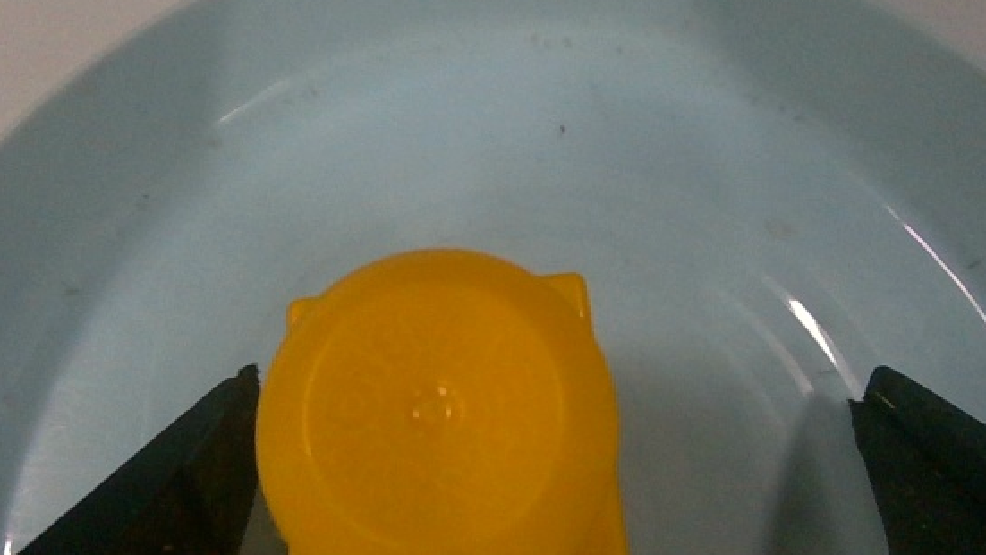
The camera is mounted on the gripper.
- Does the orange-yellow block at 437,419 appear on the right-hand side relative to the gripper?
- Nope.
